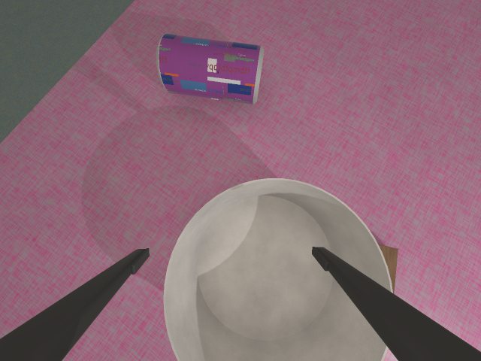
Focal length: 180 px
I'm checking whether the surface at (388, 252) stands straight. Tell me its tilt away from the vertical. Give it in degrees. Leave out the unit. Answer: 90
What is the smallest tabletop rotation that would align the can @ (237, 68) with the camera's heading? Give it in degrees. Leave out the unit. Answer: 82
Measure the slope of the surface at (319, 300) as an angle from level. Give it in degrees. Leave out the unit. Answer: 0
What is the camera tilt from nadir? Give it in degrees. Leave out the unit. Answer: 10
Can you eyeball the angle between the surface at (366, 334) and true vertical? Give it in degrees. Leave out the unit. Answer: 2
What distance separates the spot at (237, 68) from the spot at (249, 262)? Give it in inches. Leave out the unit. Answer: 9
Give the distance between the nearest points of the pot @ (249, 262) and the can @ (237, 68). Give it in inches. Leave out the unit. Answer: 4
